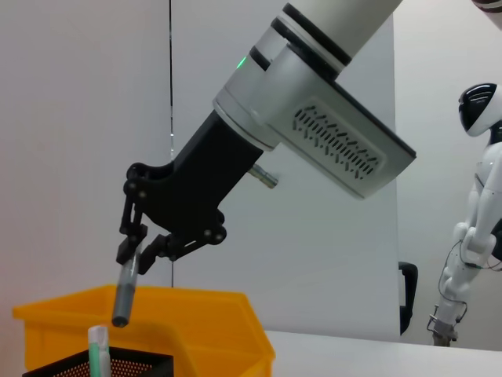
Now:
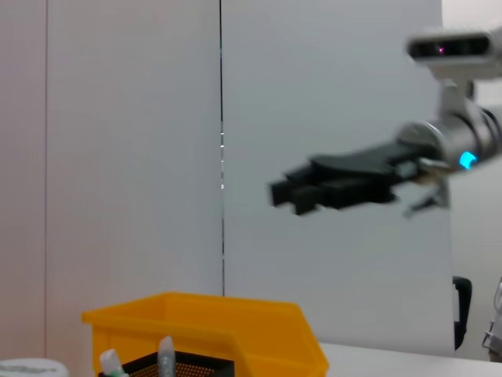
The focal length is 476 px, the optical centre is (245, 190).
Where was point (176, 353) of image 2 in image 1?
[110, 349]
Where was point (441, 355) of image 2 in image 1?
[388, 340]
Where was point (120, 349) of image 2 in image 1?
[54, 345]
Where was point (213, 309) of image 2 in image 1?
[157, 301]
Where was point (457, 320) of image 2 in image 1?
[403, 304]
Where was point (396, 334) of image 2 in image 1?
[344, 320]
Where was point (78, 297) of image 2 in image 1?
[12, 291]
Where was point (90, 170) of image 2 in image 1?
[24, 156]
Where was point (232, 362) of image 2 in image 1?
[171, 357]
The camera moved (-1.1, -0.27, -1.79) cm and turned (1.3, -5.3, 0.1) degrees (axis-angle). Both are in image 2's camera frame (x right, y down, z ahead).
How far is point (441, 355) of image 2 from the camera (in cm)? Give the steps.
In image 1: (388, 340)
Lens distortion: small
With the camera's turn undone = (388, 340) rotated by (-1.3, 5.3, -0.1) degrees = (439, 357)
Disparity in x = 439 - 441 = -2 px, too small to triangulate
Estimated depth ≈ 76.6 cm
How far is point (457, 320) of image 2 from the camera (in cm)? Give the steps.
In image 1: (403, 304)
Lens distortion: small
With the camera's turn undone = (403, 304) rotated by (-1.3, 5.3, -0.1) degrees = (455, 320)
Disparity in x = 455 - 457 = -2 px, too small to triangulate
Estimated depth ≈ 218.9 cm
